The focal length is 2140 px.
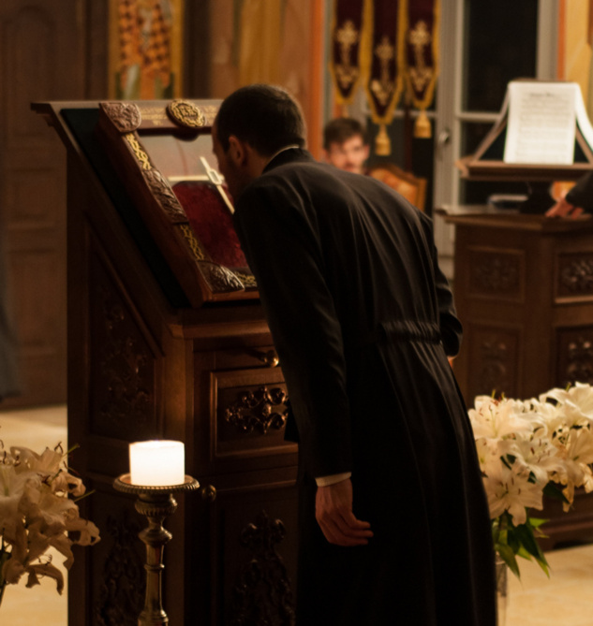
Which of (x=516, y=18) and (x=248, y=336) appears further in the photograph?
(x=516, y=18)

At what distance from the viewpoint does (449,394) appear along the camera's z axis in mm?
4124

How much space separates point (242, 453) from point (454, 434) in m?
0.86

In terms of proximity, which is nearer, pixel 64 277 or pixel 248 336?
pixel 248 336

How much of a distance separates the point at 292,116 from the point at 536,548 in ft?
4.54

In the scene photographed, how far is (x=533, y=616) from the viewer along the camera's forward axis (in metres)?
6.80

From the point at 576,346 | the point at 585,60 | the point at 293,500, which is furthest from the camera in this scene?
the point at 585,60

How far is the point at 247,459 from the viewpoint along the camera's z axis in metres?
4.85

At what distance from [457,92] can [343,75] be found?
2.99 ft

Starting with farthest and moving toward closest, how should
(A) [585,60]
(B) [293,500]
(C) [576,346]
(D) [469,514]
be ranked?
(A) [585,60] → (C) [576,346] → (B) [293,500] → (D) [469,514]

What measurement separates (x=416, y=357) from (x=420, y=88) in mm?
8316

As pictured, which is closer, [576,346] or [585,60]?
[576,346]

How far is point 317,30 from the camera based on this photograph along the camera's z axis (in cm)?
1219

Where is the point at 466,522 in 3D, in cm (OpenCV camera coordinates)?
(33, 40, 411)

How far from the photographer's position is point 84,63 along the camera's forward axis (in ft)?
39.8

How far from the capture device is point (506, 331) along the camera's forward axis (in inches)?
325

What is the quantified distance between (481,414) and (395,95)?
7.41 meters

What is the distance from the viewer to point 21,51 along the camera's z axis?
11.8 m

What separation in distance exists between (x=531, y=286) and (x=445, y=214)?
2.06 ft

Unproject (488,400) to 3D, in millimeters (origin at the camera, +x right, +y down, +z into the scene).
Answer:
(451, 207, 5024)

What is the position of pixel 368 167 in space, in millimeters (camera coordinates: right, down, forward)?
(411, -827, 12184)

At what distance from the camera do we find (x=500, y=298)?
827cm

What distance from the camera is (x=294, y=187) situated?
12.9ft
